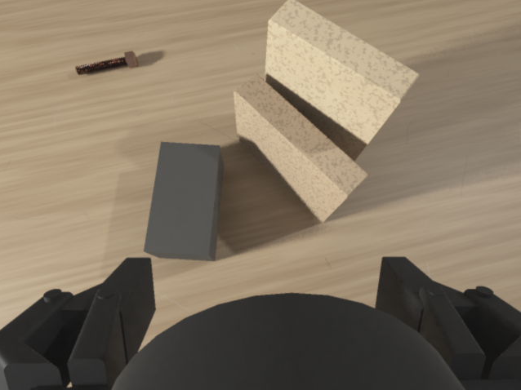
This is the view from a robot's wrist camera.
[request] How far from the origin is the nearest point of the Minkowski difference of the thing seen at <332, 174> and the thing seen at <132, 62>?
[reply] 115 millimetres
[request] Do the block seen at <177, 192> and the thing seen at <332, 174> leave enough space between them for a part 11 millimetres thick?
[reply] Yes
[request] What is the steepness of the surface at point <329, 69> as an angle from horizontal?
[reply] 90 degrees
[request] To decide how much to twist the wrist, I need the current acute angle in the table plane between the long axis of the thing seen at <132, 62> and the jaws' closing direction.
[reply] 15 degrees
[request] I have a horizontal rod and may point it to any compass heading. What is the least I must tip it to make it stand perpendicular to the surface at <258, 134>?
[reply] 0 degrees
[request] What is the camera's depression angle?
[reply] 73 degrees
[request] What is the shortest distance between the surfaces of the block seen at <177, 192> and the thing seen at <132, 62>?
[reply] 98 millimetres
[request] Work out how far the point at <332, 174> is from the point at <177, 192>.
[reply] 105 millimetres
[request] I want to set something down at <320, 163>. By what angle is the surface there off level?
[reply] 1 degree
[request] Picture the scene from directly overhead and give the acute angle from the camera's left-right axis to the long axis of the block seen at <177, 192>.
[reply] 87 degrees
